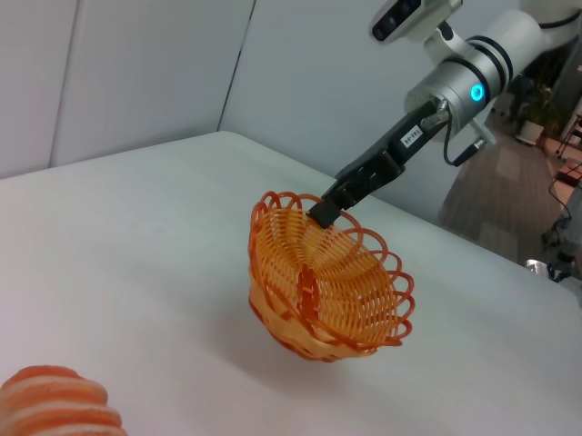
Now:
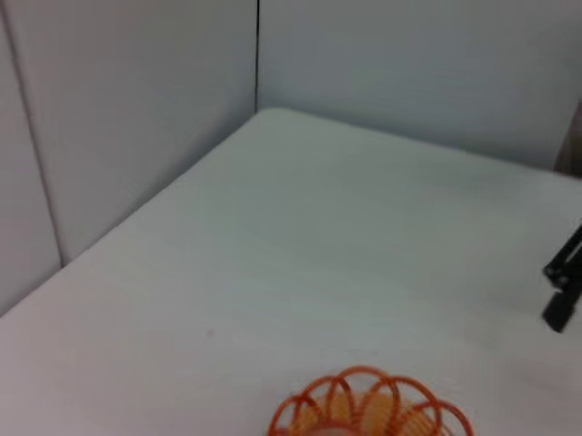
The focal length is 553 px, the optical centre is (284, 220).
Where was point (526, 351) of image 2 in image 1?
hidden
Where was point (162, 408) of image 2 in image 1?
[116, 256]
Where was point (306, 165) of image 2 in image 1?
[252, 166]
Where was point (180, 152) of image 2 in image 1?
[155, 126]
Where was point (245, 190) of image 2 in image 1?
[201, 165]
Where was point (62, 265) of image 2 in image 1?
[50, 166]
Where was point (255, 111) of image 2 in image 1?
[217, 130]
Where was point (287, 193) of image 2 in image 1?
[233, 176]
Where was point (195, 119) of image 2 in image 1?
[173, 106]
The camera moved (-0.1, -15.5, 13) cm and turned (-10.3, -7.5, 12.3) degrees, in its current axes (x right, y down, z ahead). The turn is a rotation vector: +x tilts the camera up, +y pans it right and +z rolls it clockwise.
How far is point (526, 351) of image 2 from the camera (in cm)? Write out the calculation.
Match in image 1: hidden, so can't triangulate
Estimated depth: about 43.0 cm
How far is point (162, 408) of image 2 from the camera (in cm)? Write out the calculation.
Match in image 1: (116, 256)
Lens distortion: small
With the camera's turn undone = (116, 256) rotated by (10.3, 7.5, -12.3) degrees = (193, 184)
Parallax in y = 184 - 408 = -224 px
Pixels from centre = 184 - 220 = -36 px
Depth = (focal length * move down - pixels from centre * move ahead) / parallax = (553 * (-15.5) - (-36) * 13) / (-224) = (-8571.5 - (-468)) / (-224) = -8103.5 / (-224) = 36.2 cm
